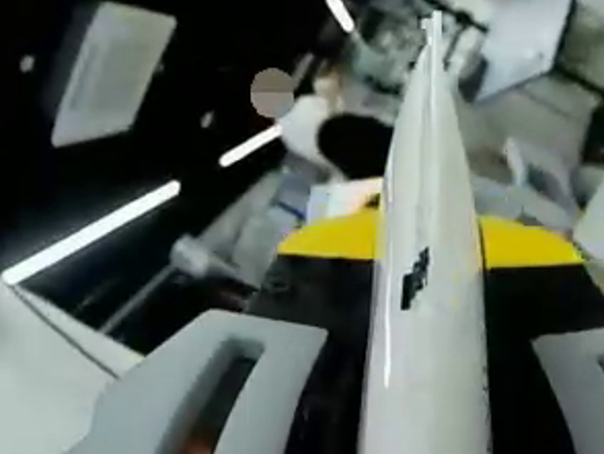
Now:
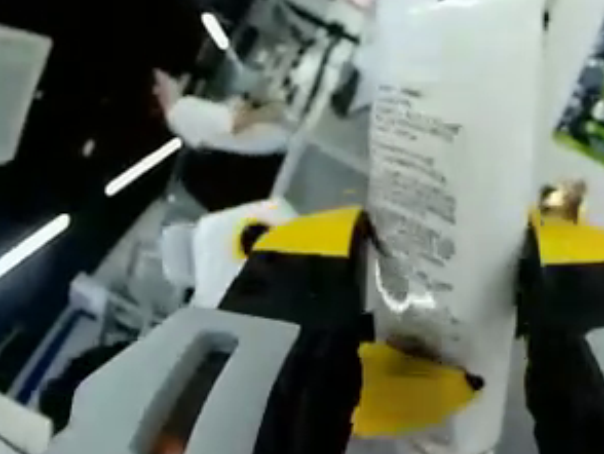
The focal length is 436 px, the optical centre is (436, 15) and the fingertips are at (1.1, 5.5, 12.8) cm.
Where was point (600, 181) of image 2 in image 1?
out of view
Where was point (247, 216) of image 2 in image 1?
[366, 191]
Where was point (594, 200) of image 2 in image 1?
out of view
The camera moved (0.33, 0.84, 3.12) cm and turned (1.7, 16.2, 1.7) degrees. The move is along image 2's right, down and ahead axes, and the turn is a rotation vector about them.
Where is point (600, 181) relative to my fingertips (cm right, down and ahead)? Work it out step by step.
Same point in image 1: out of view, so can't triangulate
Depth ≈ 34.0 cm
Right of the camera ≈ 14.3 cm
Down from the camera ≈ 14.5 cm
Offset = (right, down, depth) − fingertips = (14.3, 14.5, 34.0) − (1.1, 5.5, 12.8) = (13.2, 9.0, 21.2) cm
Between the fingers? no
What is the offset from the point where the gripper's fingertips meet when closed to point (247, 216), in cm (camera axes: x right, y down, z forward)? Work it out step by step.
Same point in image 1: (366, 191)
Lens distortion: too large to triangulate
Depth ≈ 18.0 cm
Right of the camera ≈ -9.1 cm
Down from the camera ≈ 9.7 cm
Offset = (right, down, depth) − fingertips = (-9.1, 9.7, 18.0) − (1.1, 5.5, 12.8) = (-10.2, 4.2, 5.2) cm
Between the fingers? no
